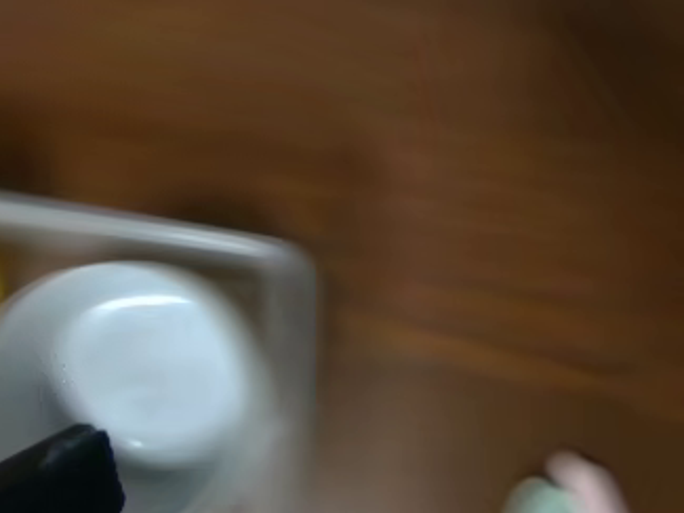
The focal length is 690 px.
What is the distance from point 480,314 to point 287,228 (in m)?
0.112

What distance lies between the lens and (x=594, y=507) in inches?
13.60

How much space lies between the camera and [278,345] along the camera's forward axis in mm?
365

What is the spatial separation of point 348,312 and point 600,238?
141 millimetres

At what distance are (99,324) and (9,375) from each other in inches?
1.71

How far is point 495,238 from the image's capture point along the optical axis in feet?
1.181

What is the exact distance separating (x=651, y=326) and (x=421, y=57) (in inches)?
7.51

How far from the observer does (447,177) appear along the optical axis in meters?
0.363

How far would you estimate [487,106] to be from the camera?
363 millimetres

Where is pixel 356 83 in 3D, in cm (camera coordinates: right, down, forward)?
(0.9, -9.4, 36.8)

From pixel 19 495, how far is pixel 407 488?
30.1 cm

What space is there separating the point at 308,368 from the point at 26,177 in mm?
180

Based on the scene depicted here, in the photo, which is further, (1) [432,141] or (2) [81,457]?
(1) [432,141]

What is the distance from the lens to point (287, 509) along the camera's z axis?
36.1 centimetres

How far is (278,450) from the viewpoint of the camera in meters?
0.363

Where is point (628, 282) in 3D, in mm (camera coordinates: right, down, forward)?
(154, 14, 354)

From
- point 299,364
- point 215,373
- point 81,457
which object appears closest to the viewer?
point 81,457

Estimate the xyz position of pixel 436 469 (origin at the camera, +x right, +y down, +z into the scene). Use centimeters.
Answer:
(5.0, 11.2, 35.7)

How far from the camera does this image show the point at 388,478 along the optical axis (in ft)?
1.175

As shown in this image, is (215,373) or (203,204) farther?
(203,204)

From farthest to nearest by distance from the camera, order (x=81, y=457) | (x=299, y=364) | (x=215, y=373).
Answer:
(x=299, y=364)
(x=215, y=373)
(x=81, y=457)

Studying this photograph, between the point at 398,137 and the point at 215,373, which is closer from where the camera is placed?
the point at 215,373

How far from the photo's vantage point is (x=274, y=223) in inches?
14.48
